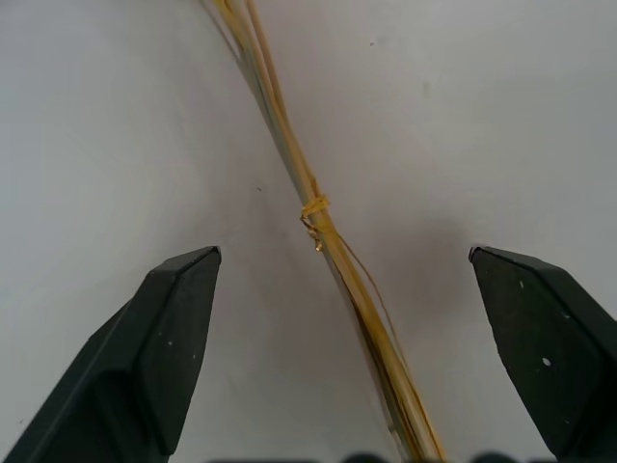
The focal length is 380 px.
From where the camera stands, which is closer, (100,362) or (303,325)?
(100,362)

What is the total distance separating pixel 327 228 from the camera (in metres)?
0.12

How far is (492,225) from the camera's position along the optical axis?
120mm

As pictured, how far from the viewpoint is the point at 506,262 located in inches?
3.42

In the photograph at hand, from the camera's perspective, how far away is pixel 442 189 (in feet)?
0.40

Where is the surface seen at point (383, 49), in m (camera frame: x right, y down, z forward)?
(0.025, -0.063, 0.128)

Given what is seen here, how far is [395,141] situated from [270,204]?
0.151 ft

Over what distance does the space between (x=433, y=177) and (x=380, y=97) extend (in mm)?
32

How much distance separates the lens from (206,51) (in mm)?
130

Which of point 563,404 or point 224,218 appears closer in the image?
point 563,404

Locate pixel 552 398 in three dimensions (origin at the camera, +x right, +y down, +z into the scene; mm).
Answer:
(46, 31, 70)

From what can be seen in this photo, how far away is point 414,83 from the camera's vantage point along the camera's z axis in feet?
0.42

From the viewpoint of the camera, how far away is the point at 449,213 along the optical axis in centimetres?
12.1

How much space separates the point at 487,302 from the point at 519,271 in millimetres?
18

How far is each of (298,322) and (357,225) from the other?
0.117 ft

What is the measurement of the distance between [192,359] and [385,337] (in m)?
0.06

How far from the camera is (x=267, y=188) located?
0.12 m

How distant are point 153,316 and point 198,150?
0.08 metres

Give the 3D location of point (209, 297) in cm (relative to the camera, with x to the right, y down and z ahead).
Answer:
(-2.4, 1.5, 9.3)

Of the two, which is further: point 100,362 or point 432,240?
point 432,240

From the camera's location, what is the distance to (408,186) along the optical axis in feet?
0.41
